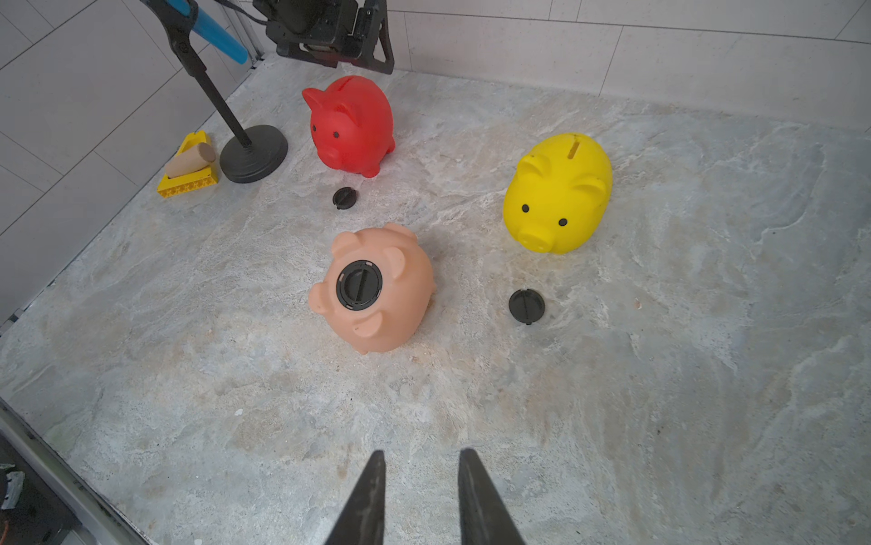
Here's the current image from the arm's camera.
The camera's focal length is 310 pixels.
1. Please report the distance between the lens and the red piggy bank at (354, 124). (in mm) A rough figure will do. Reply in plain English.
The camera sees the red piggy bank at (354, 124) at a depth of 388 mm.
2. width check, the yellow piggy bank at (558, 193) vs 50 mm: is it wider
Reply YES or NO.
YES.
3. Depth of the yellow piggy bank at (558, 193) from the viewer in mm? A rough figure will do. Reply in plain English.
The yellow piggy bank at (558, 193) lies at roughly 283 mm from the camera.
4. Camera-wise, the peach-pink piggy bank at (372, 290) or the yellow triangular toy, which is closer? Reply in plain English.
Of the peach-pink piggy bank at (372, 290) and the yellow triangular toy, the shallower in depth is the peach-pink piggy bank.
